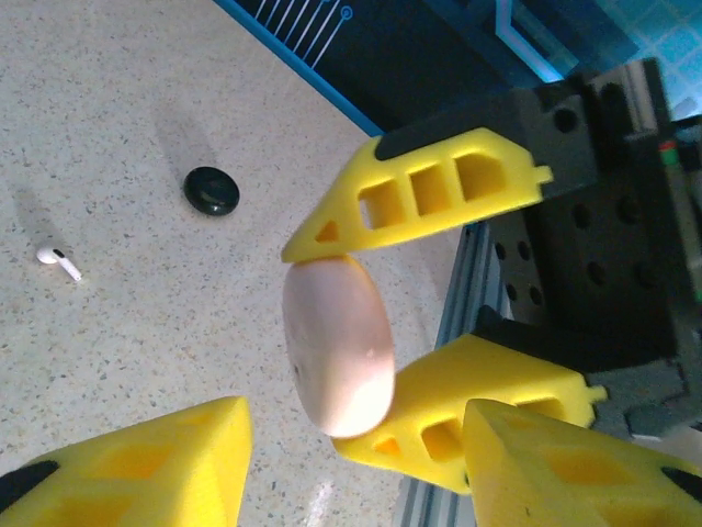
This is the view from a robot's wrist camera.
how about the spot at pixel 31,402, is it farther than 50 cm from the camera
1. No
2. Yes
1
The spot at pixel 166,449 — depth?
1. 7 cm
2. 14 cm
3. 10 cm
1
How far away from the viewer does the spot at pixel 58,244 sit?
1. 51 cm
2. 89 cm
3. 156 cm
4. 29 cm
4
Pick the nearer of the spot at pixel 548,187 and the spot at pixel 261,76.
1. the spot at pixel 261,76
2. the spot at pixel 548,187
2
Does the gap between the lens and the spot at pixel 68,416 exceed 10 cm?
1. No
2. Yes
2
Give me the depth of the spot at pixel 340,109.
1. 111 cm
2. 190 cm
3. 65 cm
3
